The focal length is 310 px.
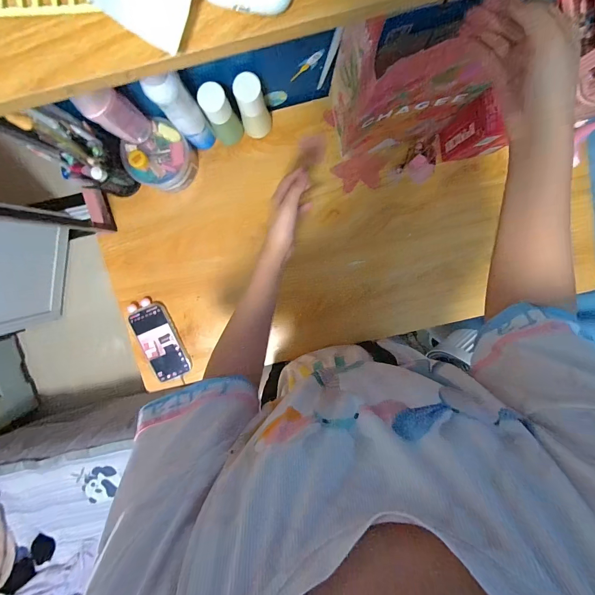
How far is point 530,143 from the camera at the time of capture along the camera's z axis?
29.0 centimetres

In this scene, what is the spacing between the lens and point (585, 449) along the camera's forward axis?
7.36 inches

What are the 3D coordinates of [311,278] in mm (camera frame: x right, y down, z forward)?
(31, -43, 693)

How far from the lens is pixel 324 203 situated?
65.3 centimetres

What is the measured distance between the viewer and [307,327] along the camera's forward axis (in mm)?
713

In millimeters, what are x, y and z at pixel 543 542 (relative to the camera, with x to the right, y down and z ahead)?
(122, 121, 152)

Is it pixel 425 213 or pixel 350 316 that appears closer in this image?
pixel 425 213

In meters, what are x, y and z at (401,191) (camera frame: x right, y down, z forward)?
(0.216, -0.219, 0.637)

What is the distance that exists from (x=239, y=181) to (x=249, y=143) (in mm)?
79

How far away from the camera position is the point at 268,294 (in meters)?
0.439

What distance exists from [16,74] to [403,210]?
1.993 feet

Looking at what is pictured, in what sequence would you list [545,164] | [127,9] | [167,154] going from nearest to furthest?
1. [127,9]
2. [545,164]
3. [167,154]

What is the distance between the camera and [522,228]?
31.7 centimetres

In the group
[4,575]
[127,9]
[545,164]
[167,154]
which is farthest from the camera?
[4,575]

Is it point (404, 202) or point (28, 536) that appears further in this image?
point (28, 536)

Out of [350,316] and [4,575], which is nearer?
[350,316]

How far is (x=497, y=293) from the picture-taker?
1.158ft

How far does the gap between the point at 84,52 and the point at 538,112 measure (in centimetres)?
35.8

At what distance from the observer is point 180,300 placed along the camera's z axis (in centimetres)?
68.7

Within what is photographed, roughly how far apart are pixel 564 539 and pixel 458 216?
1.877 ft

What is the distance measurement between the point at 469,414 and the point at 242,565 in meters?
0.182

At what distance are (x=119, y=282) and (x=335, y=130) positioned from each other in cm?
55.3

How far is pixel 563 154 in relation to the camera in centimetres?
27.7
